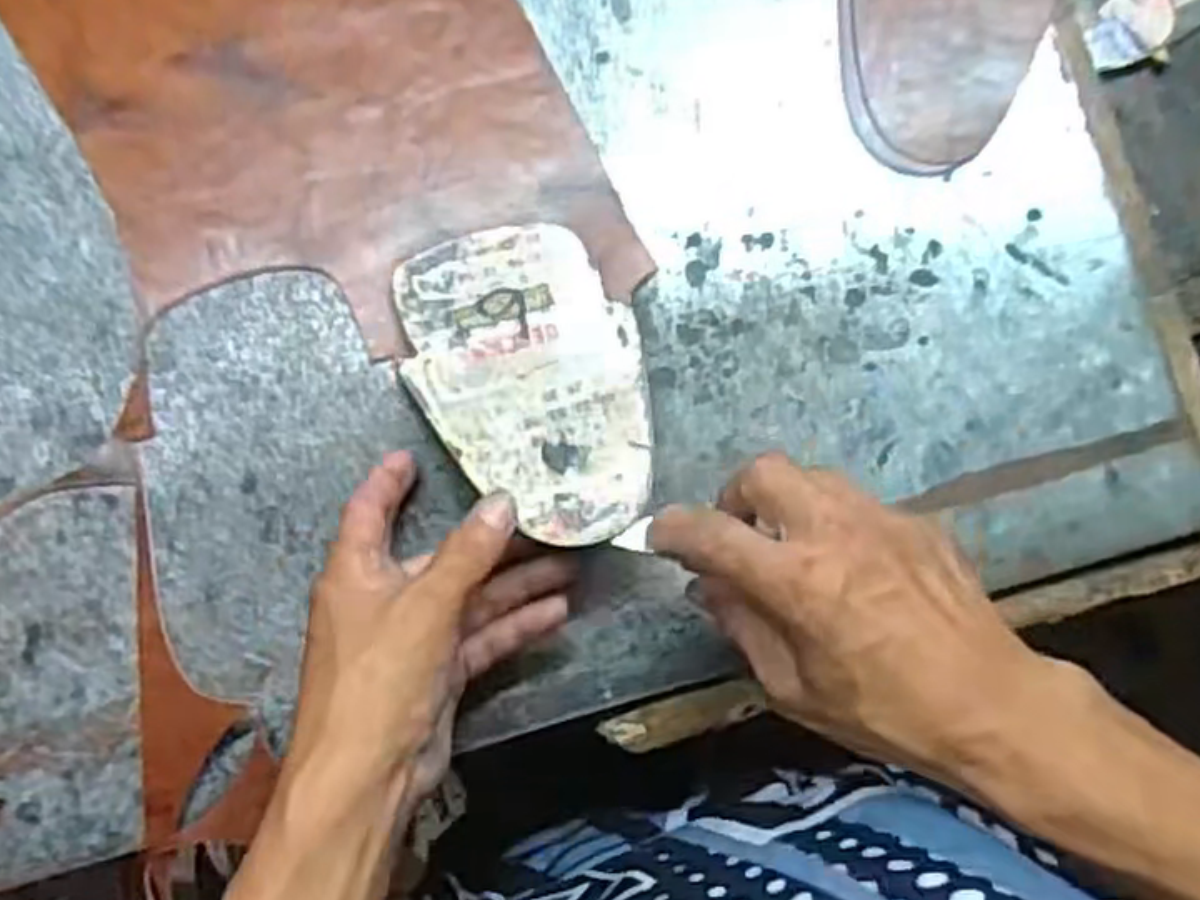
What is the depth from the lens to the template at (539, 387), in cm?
47.9
